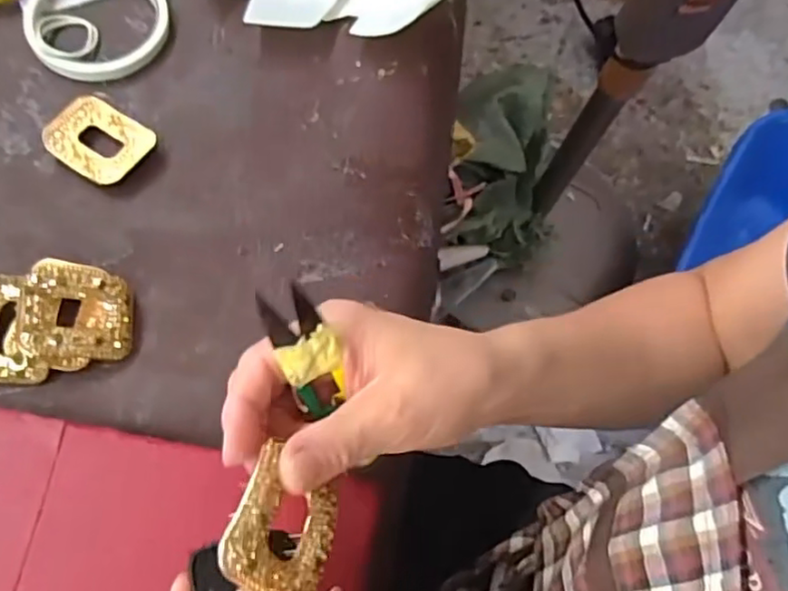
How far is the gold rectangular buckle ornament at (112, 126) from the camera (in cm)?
38.7
